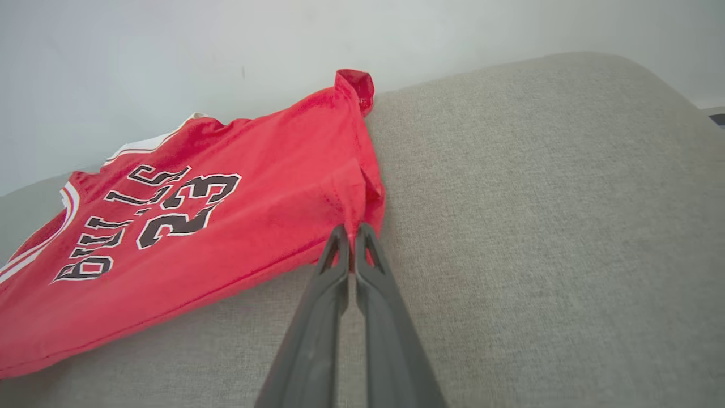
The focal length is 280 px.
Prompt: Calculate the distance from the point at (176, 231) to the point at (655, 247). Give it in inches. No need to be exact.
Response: ~14 in

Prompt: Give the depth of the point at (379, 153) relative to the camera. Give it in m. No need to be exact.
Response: ~0.26 m

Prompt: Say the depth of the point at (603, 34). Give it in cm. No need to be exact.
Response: ~43 cm

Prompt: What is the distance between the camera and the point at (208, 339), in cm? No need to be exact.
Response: ~19 cm

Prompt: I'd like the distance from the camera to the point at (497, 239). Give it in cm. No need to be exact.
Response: ~19 cm

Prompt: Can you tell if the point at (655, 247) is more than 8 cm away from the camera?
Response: Yes

